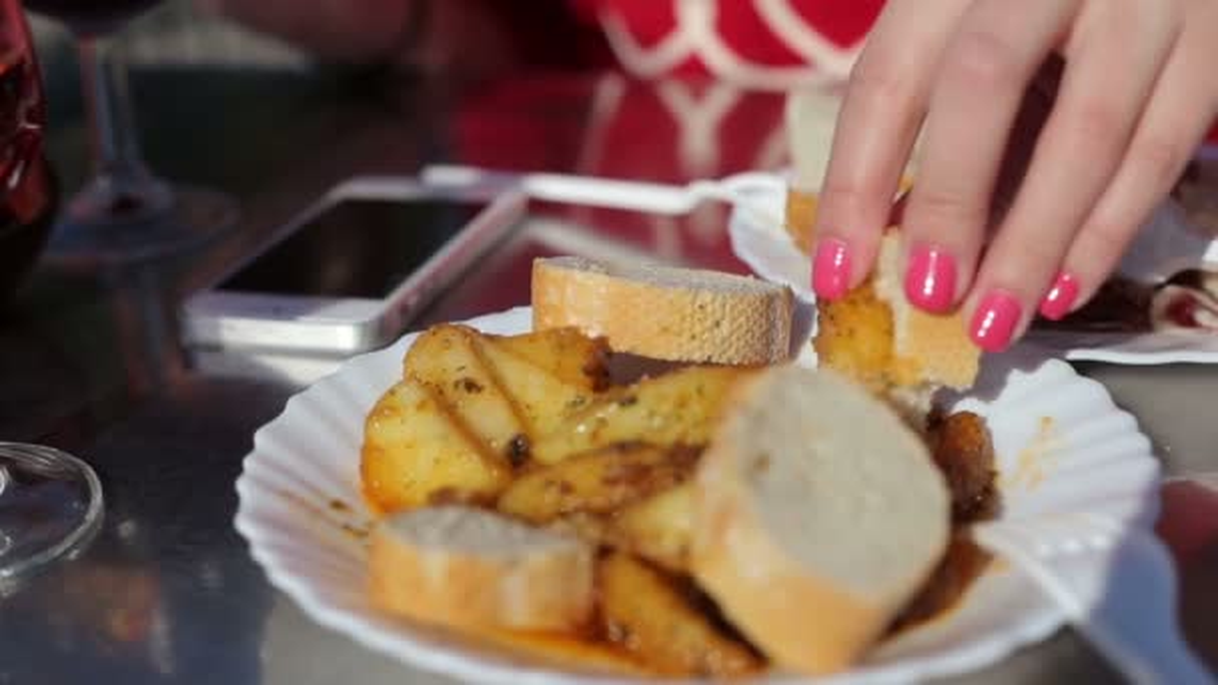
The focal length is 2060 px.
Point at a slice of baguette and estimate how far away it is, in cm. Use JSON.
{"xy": [816, 515], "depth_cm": 40.6}
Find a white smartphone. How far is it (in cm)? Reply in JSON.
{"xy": [351, 269], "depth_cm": 62.6}
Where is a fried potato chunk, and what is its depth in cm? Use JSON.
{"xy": [646, 413], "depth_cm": 45.8}
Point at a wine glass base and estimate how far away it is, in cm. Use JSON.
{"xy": [143, 231], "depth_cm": 71.0}
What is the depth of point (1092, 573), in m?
0.411
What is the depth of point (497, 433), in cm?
47.8
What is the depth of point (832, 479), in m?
0.414
